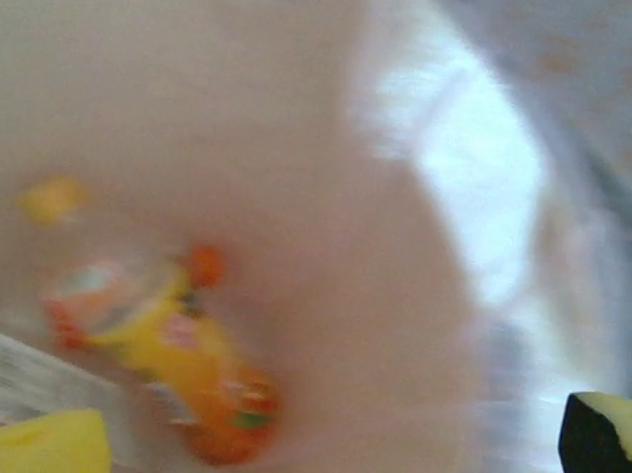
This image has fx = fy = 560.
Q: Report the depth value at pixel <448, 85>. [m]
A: 0.192 m.
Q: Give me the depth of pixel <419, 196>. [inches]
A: 8.7 in.
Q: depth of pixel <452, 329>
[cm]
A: 21.2 cm.
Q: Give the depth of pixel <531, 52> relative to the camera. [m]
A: 0.631 m.
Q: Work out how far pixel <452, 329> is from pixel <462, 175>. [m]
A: 0.058 m.
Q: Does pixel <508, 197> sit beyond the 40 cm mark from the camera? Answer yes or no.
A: No.
